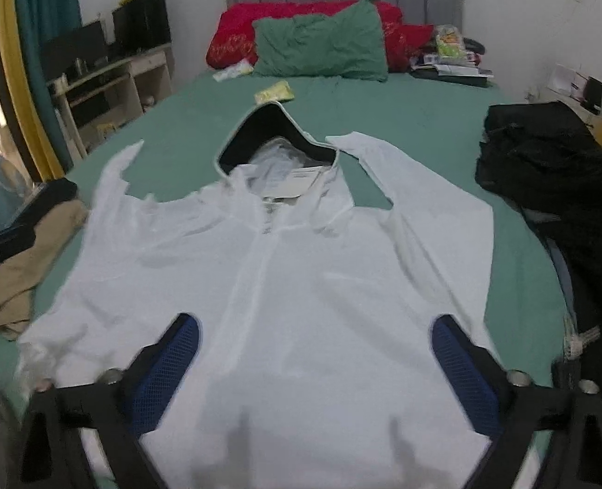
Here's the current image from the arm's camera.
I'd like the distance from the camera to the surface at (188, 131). The camera is 704 millimeters from the surface at (188, 131).
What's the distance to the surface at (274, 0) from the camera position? 1257 millimeters from the camera.
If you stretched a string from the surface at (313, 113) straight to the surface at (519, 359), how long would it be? Roughly 686 millimeters in a straight line.
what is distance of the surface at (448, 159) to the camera 485 millimeters, roughly.
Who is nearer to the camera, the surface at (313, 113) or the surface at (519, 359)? The surface at (519, 359) is closer.
